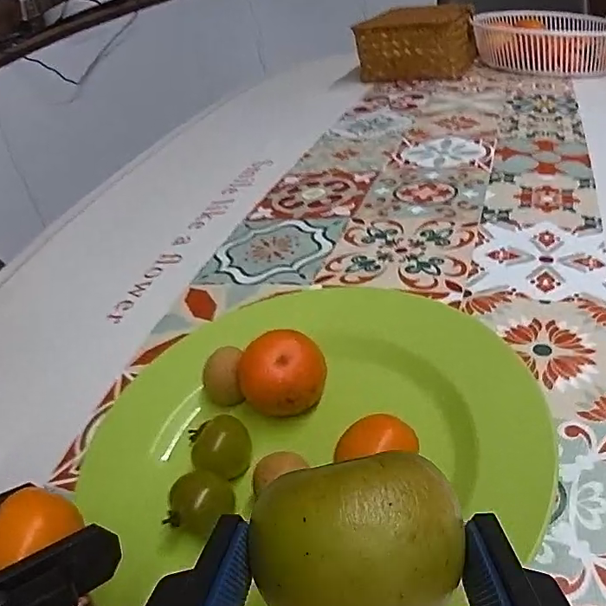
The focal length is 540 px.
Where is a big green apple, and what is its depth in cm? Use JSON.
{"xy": [360, 554], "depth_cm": 9.8}
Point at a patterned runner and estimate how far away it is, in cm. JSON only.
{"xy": [523, 177], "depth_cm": 42.2}
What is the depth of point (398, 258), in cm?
35.6
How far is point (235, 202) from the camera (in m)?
0.474
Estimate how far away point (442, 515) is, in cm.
10.6
